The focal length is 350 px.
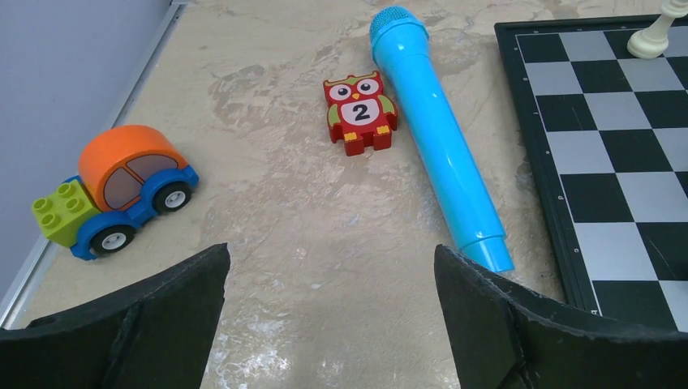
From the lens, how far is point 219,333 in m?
0.217

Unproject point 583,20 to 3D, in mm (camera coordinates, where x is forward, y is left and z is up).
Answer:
(299, -204, 154)

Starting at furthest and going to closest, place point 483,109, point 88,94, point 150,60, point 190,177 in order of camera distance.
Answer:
point 150,60, point 88,94, point 483,109, point 190,177

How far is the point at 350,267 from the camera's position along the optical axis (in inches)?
9.07

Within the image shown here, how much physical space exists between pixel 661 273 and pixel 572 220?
5.1 cm

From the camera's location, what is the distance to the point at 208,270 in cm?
12.3

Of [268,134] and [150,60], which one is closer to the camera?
[268,134]

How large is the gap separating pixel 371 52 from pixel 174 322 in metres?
0.269

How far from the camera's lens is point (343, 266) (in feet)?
0.759

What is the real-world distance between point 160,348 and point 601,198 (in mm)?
248

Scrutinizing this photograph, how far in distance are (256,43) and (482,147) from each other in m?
0.246

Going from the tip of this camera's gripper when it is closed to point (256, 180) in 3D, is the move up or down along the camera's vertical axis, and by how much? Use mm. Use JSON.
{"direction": "up", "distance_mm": 38}

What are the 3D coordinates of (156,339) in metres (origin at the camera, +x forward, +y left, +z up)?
(0.091, 0.051, -0.037)

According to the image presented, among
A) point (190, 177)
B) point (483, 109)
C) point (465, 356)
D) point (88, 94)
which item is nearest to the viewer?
point (465, 356)

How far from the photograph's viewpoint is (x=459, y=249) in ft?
0.703

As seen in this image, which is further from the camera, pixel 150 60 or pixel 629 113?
pixel 150 60

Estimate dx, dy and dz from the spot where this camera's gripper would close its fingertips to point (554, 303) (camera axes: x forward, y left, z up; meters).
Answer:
(-0.055, -0.064, -0.004)

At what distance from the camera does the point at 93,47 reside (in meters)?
0.347

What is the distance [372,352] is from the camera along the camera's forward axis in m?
0.204

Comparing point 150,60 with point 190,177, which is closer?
point 190,177

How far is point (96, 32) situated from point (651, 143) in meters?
0.494

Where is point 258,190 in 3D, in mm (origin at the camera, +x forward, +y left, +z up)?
(266, 69, 5)

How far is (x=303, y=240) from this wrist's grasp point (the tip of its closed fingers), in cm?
9.8

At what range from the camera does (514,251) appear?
22.3 centimetres

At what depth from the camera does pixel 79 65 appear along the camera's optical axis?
0.332 m

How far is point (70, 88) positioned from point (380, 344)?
0.359 meters

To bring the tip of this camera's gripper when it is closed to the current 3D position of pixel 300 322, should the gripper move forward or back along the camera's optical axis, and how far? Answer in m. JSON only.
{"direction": "forward", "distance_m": 0.068}
